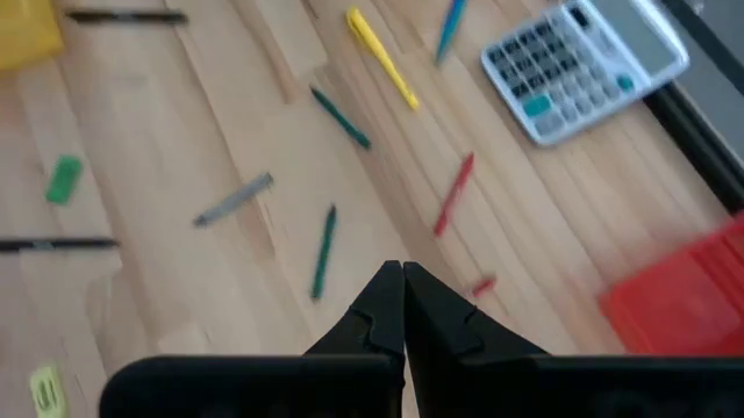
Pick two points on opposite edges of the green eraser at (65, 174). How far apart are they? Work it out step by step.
Real size ≈ 5.2 cm
Endpoints: (55, 203), (73, 155)
Size in the image = √((73 - 55)² + (203 - 155)²) = 51 px
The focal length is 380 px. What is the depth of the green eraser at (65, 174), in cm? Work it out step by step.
Depth = focal length × real size / size in the image = 380 × 5.2 / 51 = 38.7 cm
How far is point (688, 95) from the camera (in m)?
0.35
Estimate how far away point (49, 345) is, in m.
0.35
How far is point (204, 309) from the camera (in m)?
0.35
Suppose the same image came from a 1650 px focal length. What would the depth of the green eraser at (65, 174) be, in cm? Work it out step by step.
Depth = focal length × real size / size in the image = 1650 × 5.2 / 51 = 168.2 cm
